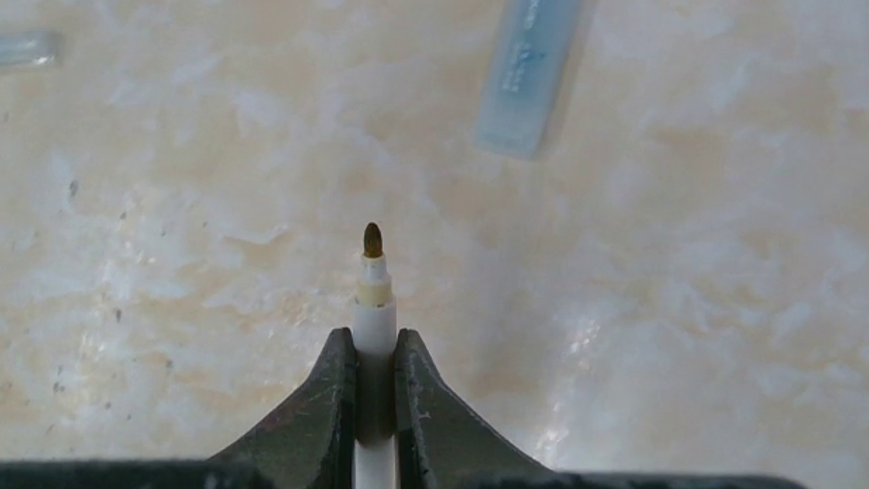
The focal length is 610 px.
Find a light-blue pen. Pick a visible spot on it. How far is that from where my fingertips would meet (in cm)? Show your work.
Where the fingertips would meet: at (381, 342), depth ≈ 14.9 cm
Light-blue pen: at (533, 51), depth ≈ 20.8 cm
Ahead = object depth - fingertip depth = 20.8 - 14.9 = 5.9 cm
Right of the fingertips ≈ 5.0 cm
Down from the fingertips ≈ -9.2 cm
Distance = √(ahead² + right² + down²) = √(5.9² + 5.0² + (-9.2)²) = 12.0 cm
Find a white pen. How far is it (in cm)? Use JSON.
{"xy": [373, 294], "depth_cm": 12.1}
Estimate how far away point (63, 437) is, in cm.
25.1
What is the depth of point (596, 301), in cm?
21.8
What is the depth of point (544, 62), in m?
0.208
